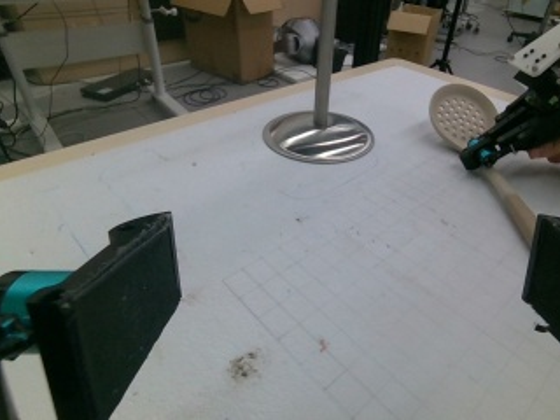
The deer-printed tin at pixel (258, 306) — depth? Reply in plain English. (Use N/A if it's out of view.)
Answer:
N/A
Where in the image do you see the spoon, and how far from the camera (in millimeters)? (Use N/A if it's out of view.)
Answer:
(464, 112), 488 mm
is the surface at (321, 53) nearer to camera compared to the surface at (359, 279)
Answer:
no
